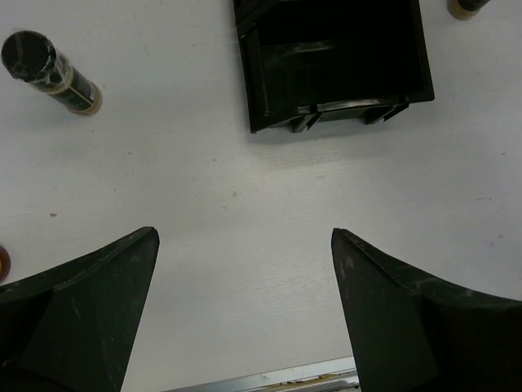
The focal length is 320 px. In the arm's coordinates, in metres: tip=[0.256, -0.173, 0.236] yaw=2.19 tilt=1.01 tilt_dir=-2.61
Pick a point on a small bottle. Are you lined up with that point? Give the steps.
Small bottle: pixel (31, 59)
Where the gripper would land if lowered vertically: (226, 237)
Offset right in the picture ≈ -0.164 m
Offset up in the picture ≈ 0.142 m
Picture right, in the arm's axes = (cos(yaw), sin(yaw)) = (cos(2.19), sin(2.19)) = (-0.580, 0.814)
Picture up, in the arm's axes = (-sin(yaw), cos(yaw)) = (-0.814, -0.580)
Move = offset right × picture right + offset up × picture up = -0.164 × (-0.580, 0.814) + 0.142 × (-0.814, -0.580) = (-0.020, -0.216) m
Goal = tip + move = (0.256, -0.173) + (-0.020, -0.216) = (0.236, -0.389) m
Distance to move = √((-0.020)² + (-0.216)²) = 0.217 m
Lined up (within 0.02 m)? 0.217 ≥ 0.02, so no
